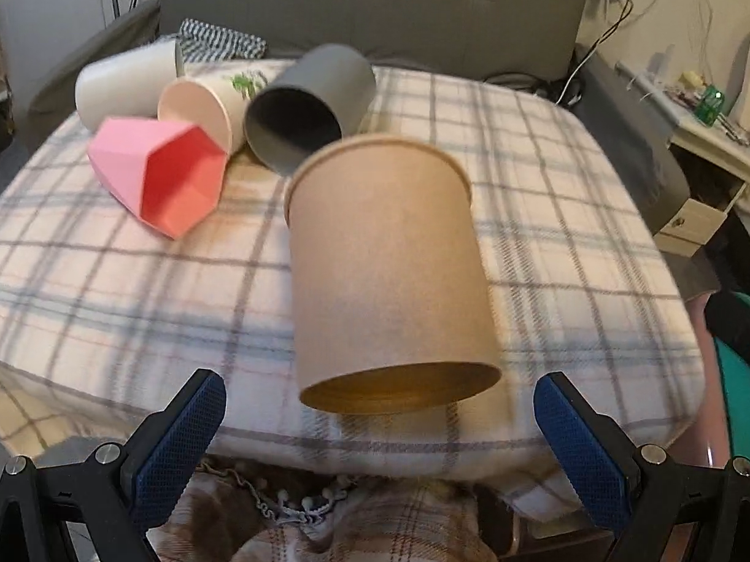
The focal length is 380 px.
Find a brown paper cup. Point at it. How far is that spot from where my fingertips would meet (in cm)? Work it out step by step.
Where the fingertips would meet: pixel (378, 365), depth ~ 13.1 cm
Brown paper cup: pixel (393, 324), depth ~ 10.6 cm
Forward = object depth - fingertip depth = 10.6 - 13.1 = -2.5 cm
Right of the fingertips ~ 0.4 cm
Down from the fingertips ~ -1.9 cm
Distance = sqrt(forward**2 + right**2 + down**2) = sqrt((-2.5)**2 + 0.4**2 + (-1.9)**2) = 3.2 cm
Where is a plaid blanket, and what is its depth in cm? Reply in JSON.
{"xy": [77, 318], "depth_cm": 16.0}
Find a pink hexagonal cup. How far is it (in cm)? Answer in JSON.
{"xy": [162, 169], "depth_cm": 17.3}
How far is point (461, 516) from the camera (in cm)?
20.6
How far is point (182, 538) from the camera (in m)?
0.161
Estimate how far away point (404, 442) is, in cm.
14.9
